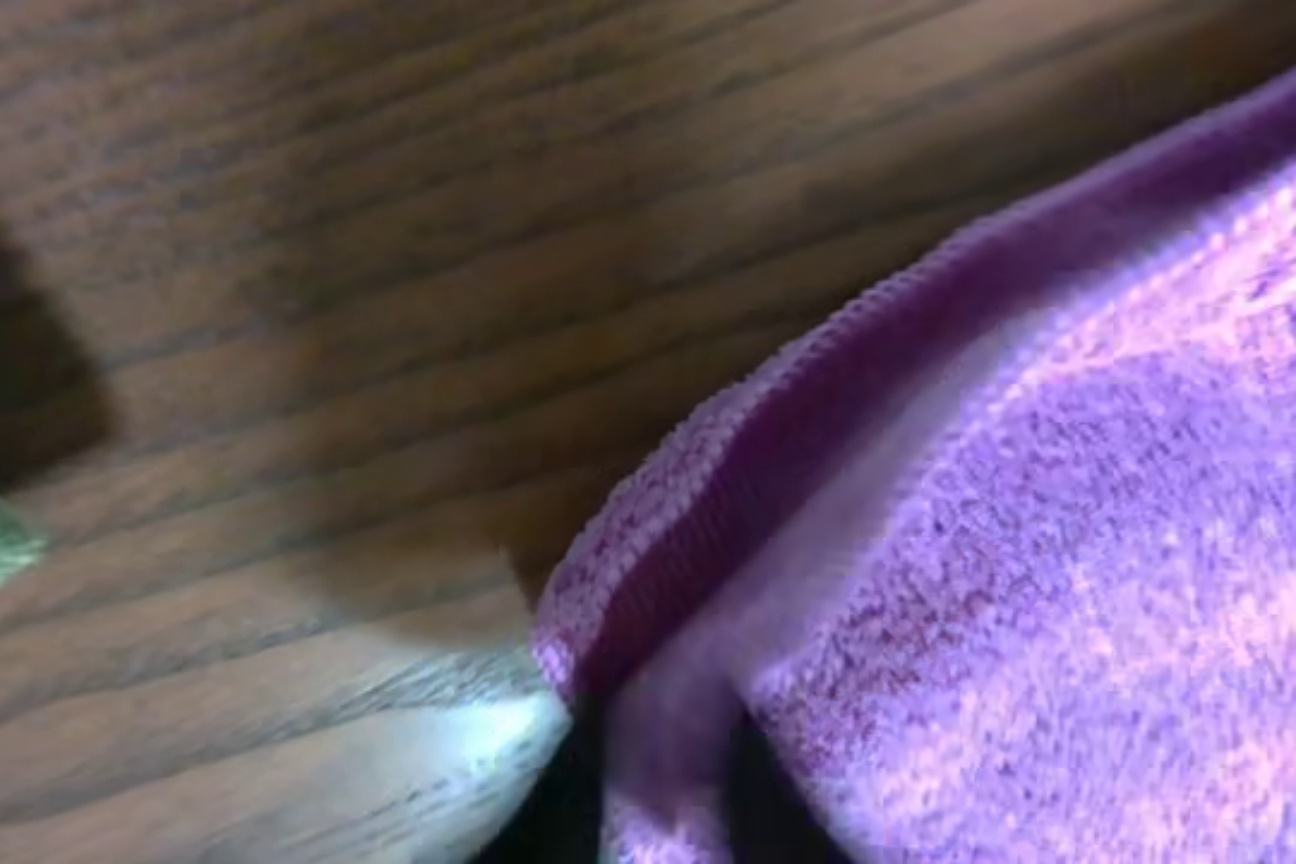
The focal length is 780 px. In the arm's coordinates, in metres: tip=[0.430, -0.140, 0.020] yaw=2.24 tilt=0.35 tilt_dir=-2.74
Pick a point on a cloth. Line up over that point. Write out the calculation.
Cloth: at (1086, 529)
Where the gripper would land: (636, 628)
Error right in the picture ≈ 0.065 m
Error up in the picture ≈ 0.018 m
Picture right, in the arm's axes = (cos(yaw), sin(yaw)) = (cos(2.24), sin(2.24)) = (-0.620, 0.784)
Picture up, in the arm's axes = (-sin(yaw), cos(yaw)) = (-0.784, -0.620)
Move = error right × picture right + error up × picture up = 0.065 × (-0.620, 0.784) + 0.018 × (-0.784, -0.620) = (-0.054, 0.040) m
Goal = tip + move = (0.430, -0.140) + (-0.054, 0.040) = (0.376, -0.100) m
Length of the move = √((-0.054)² + 0.040²) = 0.067 m
Lined up already (within 0.02 m)? 0.067 ≥ 0.02, so no
